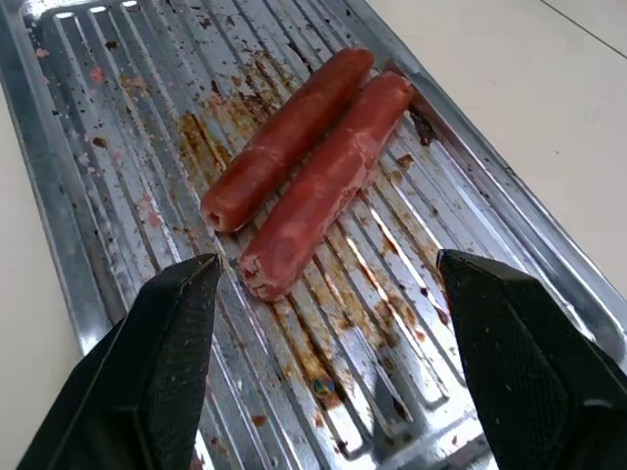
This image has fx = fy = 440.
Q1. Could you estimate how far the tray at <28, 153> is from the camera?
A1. ~0.132 m

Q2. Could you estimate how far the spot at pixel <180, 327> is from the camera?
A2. ~0.071 m

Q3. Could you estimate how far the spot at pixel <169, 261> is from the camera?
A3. ~0.125 m

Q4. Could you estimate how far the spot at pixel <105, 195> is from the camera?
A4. ~0.131 m

